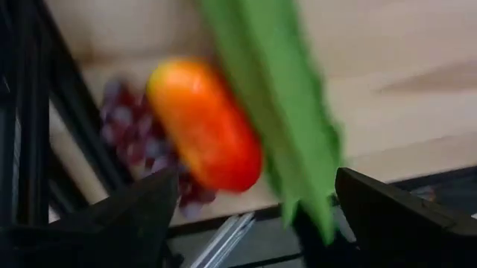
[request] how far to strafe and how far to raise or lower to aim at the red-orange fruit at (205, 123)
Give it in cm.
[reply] 3.3 cm to the left and 1.0 cm up
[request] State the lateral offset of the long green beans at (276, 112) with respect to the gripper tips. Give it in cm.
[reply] 1.5 cm to the right
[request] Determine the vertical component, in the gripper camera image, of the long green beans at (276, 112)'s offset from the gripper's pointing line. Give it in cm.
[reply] 1.3 cm up
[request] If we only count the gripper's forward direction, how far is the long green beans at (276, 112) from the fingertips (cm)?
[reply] 6.9 cm
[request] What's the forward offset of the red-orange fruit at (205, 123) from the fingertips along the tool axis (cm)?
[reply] 5.3 cm
